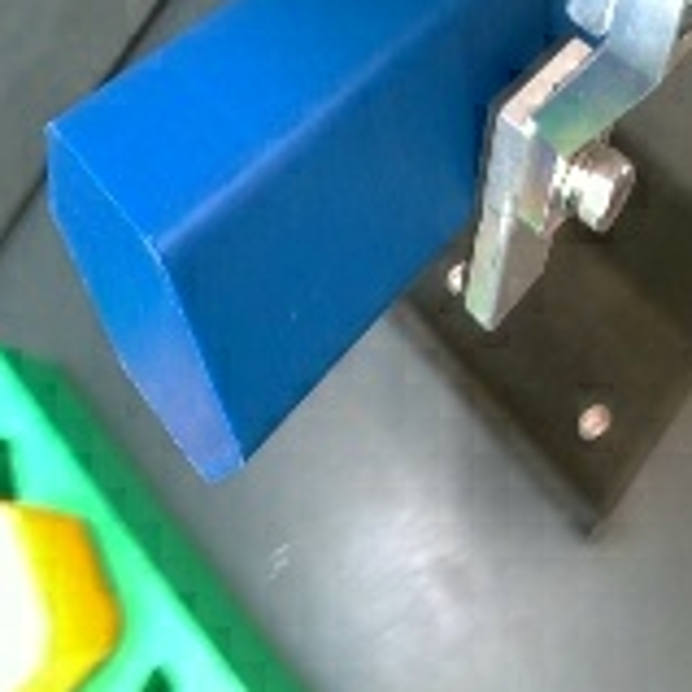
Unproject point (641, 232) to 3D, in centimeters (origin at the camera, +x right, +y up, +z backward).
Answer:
(12.4, 3.6, -28.3)

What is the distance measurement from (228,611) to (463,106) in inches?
9.63

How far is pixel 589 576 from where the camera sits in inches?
11.27

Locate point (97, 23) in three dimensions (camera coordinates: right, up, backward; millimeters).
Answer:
(-145, 141, -395)

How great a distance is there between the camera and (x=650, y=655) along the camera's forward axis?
0.274 meters

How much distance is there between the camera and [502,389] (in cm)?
30.3

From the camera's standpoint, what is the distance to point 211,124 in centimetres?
10.0

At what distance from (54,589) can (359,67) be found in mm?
215

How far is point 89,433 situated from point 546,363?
0.229 metres

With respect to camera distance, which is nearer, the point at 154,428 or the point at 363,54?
the point at 363,54

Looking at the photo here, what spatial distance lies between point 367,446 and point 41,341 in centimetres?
20.3

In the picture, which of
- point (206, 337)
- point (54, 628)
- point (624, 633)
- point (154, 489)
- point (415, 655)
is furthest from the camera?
point (154, 489)

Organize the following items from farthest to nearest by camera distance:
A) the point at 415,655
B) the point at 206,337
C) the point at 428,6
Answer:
the point at 415,655 > the point at 428,6 > the point at 206,337

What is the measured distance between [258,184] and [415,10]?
0.041 metres

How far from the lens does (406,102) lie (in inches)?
4.42

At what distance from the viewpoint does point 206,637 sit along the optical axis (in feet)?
0.933

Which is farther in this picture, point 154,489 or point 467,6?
point 154,489

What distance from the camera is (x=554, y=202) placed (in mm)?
112

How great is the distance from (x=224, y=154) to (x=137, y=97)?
1.9 cm

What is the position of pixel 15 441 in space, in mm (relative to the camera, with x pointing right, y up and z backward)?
(-158, -34, -328)

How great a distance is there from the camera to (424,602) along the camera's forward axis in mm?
306

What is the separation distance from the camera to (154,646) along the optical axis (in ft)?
0.944

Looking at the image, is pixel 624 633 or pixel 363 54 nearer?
pixel 363 54
